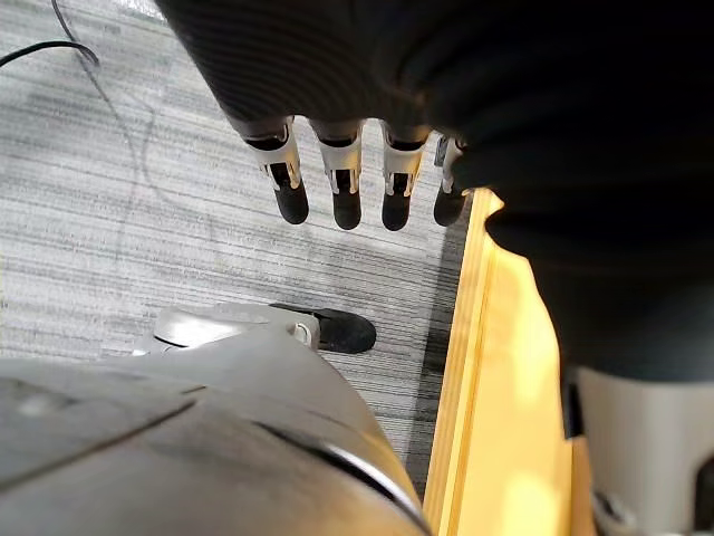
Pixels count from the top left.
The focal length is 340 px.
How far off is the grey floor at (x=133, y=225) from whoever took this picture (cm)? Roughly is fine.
51 centimeters.
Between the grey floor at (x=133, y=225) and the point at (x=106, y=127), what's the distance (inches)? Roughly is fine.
6 inches.
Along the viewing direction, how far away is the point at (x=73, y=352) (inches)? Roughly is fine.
19 inches.
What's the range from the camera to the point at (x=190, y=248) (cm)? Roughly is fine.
53 centimeters.
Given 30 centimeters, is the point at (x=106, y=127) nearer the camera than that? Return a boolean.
False
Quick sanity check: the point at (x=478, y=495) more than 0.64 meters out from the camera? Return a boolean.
False
